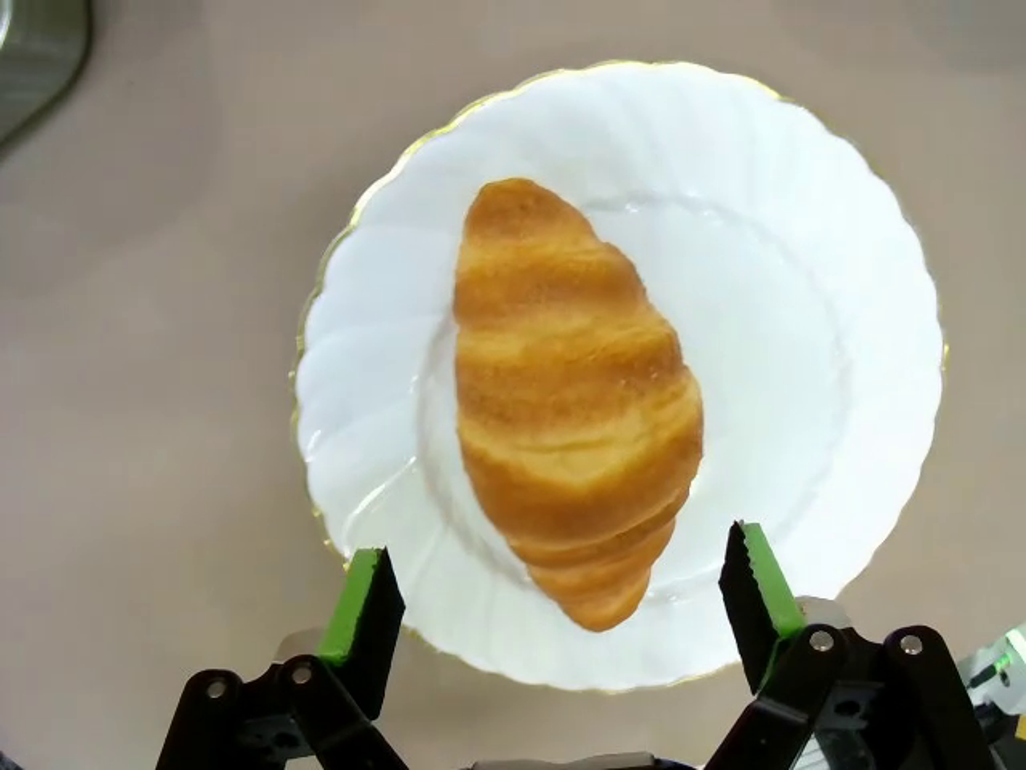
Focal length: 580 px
Q1. Tell me if the golden-brown croissant is wider than 10 cm.
A1. nope

Q2. Which has the larger distance to the camera, the golden-brown croissant or the round white plate?
A2. the round white plate

